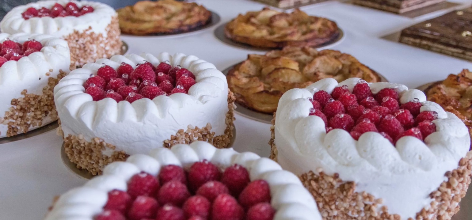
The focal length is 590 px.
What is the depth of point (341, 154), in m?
0.445
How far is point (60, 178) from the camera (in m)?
0.544
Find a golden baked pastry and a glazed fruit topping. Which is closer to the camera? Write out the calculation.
Golden baked pastry: at (290, 73), depth ≈ 69.0 cm
Glazed fruit topping: at (372, 113), depth ≈ 48.0 cm
Compare the depths: 48.0 < 69.0
Closer: glazed fruit topping
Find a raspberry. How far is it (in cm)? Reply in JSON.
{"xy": [212, 190], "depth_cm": 40.8}
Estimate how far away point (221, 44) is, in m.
0.862
